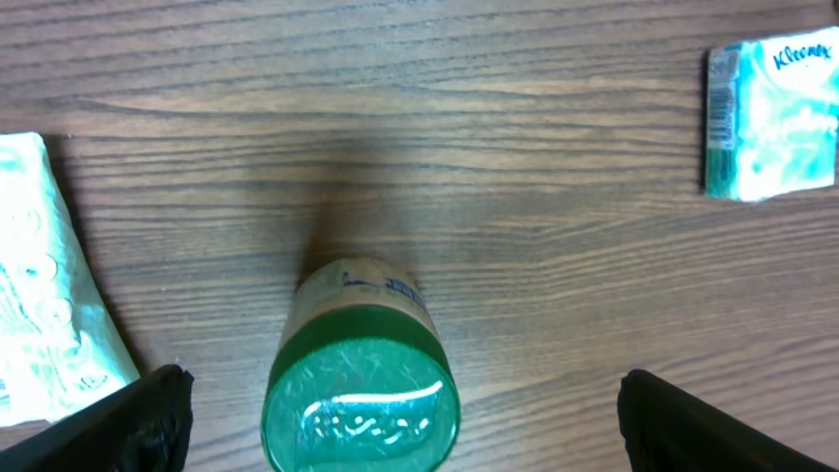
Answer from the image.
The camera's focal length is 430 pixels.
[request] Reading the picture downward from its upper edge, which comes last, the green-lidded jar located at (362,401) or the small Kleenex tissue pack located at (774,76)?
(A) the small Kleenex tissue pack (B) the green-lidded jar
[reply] (B)
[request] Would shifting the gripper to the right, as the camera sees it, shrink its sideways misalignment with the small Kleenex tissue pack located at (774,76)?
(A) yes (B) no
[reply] (A)
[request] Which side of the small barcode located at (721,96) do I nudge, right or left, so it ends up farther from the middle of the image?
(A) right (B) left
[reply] (B)
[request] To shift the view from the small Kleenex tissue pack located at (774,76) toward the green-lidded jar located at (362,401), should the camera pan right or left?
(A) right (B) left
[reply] (B)
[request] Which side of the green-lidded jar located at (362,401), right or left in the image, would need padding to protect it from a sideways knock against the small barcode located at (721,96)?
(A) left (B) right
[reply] (B)
